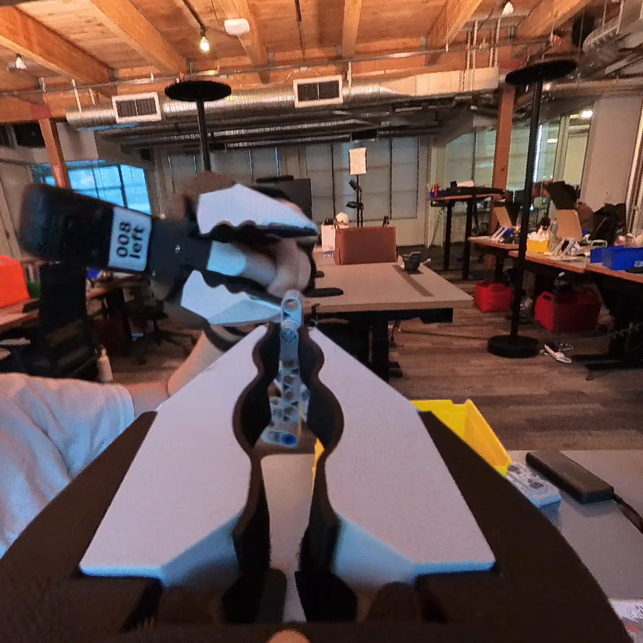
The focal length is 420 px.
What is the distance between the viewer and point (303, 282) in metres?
0.309

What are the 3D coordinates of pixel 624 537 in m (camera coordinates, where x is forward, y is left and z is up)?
(0.590, -0.421, -0.307)

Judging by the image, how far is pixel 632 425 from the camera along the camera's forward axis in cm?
228.6

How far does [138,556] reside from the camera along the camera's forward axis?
60mm

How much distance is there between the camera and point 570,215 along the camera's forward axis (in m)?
3.384

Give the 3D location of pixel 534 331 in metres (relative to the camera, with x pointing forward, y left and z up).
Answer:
(3.952, -1.892, -0.123)

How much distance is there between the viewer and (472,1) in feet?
15.939

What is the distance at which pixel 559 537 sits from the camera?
2.66 inches

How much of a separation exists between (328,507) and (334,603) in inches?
19.85

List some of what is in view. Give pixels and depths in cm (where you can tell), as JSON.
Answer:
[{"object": "yellow parts bin", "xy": [465, 428]}, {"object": "grey perforated building beam", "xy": [287, 387], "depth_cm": 14.9}, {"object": "grey table", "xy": [641, 552], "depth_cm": 56.2}]

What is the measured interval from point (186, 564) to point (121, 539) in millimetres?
12

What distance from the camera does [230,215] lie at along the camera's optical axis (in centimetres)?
23.2

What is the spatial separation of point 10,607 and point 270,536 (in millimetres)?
623

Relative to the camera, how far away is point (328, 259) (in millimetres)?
3510
